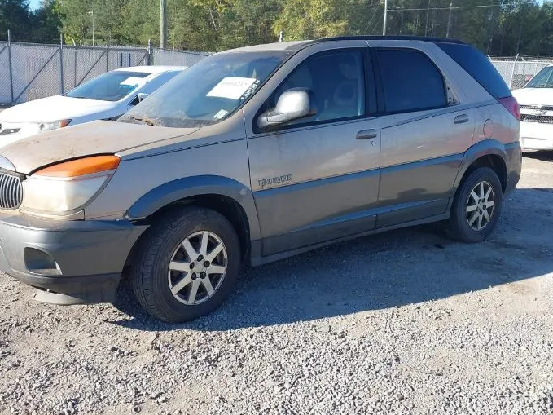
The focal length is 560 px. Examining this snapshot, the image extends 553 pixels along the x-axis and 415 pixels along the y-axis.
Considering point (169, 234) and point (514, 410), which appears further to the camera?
point (169, 234)

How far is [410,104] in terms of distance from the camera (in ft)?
15.7

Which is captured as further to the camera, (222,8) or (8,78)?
(222,8)

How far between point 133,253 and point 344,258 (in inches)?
84.8

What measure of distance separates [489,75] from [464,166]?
1112 millimetres

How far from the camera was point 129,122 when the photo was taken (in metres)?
4.28

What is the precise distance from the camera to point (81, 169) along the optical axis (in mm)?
3243

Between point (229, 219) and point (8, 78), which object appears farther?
point (8, 78)

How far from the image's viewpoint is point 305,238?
4.21 metres

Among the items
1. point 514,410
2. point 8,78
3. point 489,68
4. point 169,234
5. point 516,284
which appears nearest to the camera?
point 514,410

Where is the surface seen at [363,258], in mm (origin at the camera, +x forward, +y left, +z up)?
(5022, -778, -458)

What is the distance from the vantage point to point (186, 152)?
356 centimetres

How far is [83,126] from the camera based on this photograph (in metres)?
4.18

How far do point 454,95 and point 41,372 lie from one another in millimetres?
4083

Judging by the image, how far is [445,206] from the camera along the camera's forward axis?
524cm

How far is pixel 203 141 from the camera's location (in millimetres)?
3636

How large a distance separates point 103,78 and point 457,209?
6.69 m

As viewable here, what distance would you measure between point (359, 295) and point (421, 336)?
0.69 meters

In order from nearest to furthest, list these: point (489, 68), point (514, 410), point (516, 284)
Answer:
point (514, 410) → point (516, 284) → point (489, 68)

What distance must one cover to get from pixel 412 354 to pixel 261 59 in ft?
7.90

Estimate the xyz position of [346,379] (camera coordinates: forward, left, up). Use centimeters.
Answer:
(311, -39, -95)

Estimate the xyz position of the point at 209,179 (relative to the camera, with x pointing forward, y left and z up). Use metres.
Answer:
(3.61, 0.44, 0.18)

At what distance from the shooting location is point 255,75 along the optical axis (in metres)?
4.12
